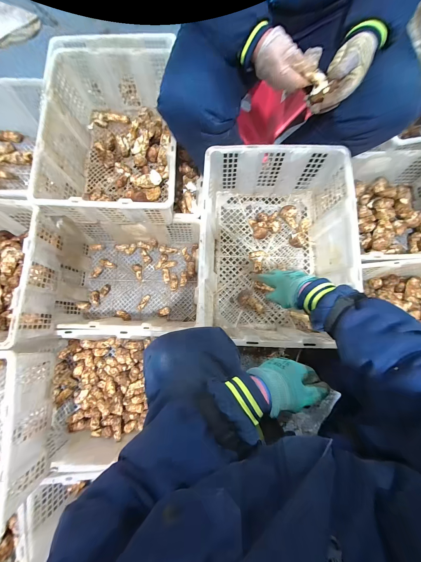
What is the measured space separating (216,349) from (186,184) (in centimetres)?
61.3

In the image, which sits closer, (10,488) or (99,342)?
(10,488)

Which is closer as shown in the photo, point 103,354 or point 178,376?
point 178,376

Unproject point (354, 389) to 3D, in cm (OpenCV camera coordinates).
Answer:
(25.9, 19.5, 40.3)

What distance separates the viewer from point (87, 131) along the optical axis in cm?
72.0

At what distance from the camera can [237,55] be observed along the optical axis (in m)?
0.44

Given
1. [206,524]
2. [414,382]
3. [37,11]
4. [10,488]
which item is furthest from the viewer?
[37,11]

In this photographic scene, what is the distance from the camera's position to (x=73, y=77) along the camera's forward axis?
0.65 meters

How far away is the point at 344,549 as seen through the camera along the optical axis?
0.477 feet

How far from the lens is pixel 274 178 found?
0.65 meters

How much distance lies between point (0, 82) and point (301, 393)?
1000 mm

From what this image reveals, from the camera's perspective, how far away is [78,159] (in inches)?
26.96

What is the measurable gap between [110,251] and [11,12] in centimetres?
114.9

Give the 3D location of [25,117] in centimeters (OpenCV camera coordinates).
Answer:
(-55.2, -48.6, 66.8)

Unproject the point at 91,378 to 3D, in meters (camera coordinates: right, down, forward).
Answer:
(-0.386, 0.318, 0.728)

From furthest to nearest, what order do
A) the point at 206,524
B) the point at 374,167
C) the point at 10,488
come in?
the point at 374,167 → the point at 10,488 → the point at 206,524

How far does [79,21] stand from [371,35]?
1.26 m

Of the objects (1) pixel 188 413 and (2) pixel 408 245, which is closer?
(1) pixel 188 413

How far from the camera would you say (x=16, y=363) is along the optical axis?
0.48m

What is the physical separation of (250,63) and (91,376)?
36.46 inches

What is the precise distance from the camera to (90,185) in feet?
2.32

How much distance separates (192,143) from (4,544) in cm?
116.5

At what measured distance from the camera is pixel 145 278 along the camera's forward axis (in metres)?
0.83
